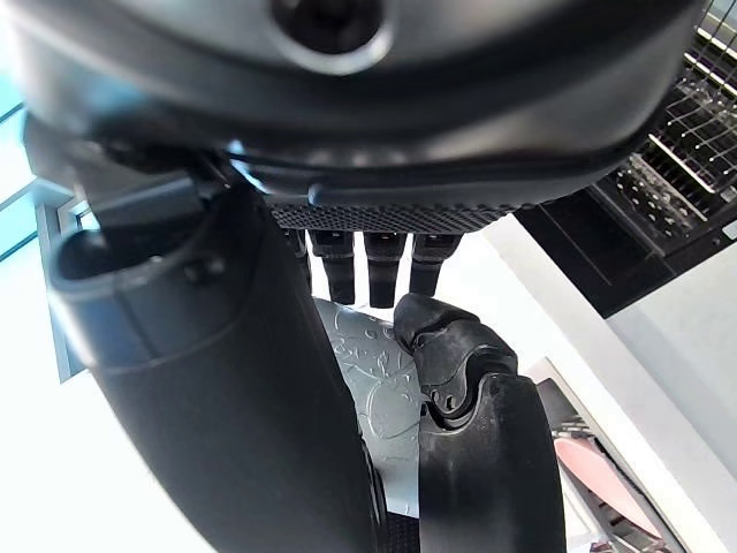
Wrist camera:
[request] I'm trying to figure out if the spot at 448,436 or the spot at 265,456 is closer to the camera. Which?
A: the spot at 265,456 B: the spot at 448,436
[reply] A: the spot at 265,456
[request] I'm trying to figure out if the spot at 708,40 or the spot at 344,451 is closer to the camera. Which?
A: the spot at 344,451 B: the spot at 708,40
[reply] A: the spot at 344,451
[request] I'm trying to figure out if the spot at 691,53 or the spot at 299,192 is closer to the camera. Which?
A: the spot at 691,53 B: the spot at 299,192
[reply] B: the spot at 299,192
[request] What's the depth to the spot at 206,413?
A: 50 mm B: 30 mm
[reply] A: 50 mm
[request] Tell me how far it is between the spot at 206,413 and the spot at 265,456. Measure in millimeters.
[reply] 12 mm
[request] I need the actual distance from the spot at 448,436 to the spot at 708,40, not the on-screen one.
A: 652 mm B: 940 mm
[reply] A: 652 mm
